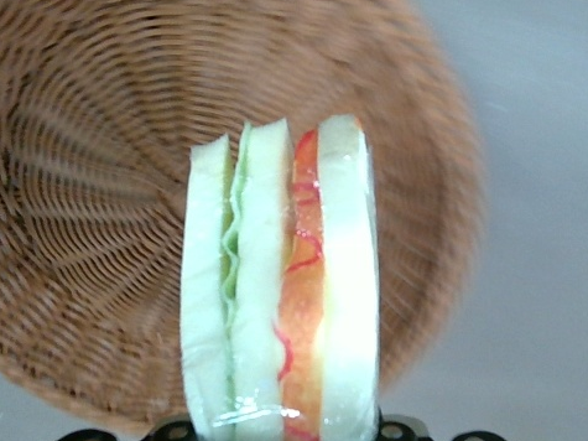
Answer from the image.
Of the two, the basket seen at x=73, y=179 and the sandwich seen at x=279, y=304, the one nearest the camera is the sandwich.
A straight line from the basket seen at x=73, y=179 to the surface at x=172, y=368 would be 13.3 cm long.
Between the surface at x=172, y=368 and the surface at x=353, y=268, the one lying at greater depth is the surface at x=172, y=368.
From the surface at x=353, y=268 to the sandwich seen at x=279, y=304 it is 1.9 cm.
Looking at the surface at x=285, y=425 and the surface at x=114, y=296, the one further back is the surface at x=114, y=296.
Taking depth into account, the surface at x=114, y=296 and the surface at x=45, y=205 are 6.8 cm apart.
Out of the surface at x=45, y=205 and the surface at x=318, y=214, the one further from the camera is the surface at x=45, y=205.
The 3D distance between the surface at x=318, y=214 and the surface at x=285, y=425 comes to 4.8 cm.
